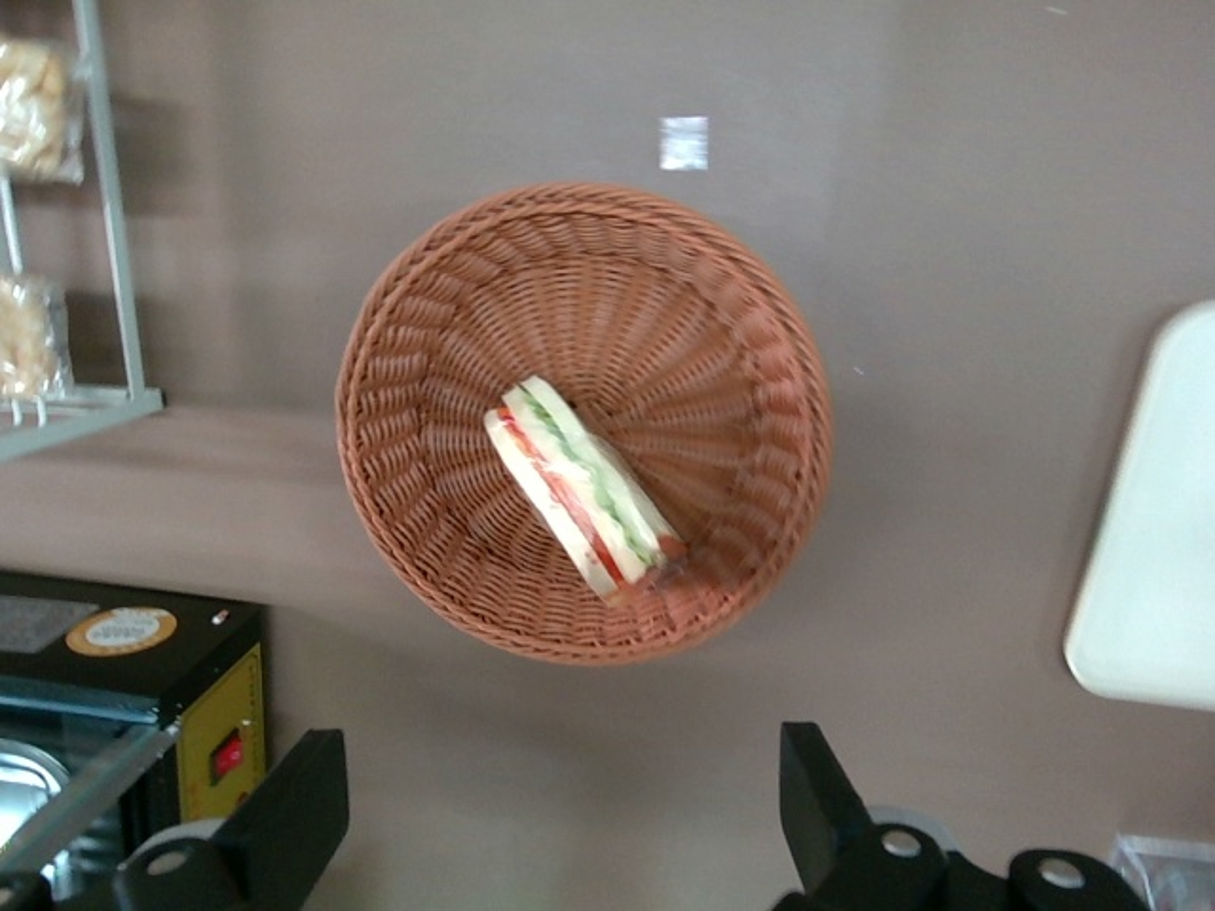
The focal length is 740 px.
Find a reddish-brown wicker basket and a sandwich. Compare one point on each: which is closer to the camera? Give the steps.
Reddish-brown wicker basket: pixel (722, 321), depth ≈ 45.4 cm
Sandwich: pixel (579, 488), depth ≈ 41.1 cm
Depths: 41.1 < 45.4
Closer: sandwich
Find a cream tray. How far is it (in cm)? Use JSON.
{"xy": [1151, 549], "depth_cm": 48.2}
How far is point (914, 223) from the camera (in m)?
0.44
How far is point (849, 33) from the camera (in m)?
0.42
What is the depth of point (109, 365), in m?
0.50
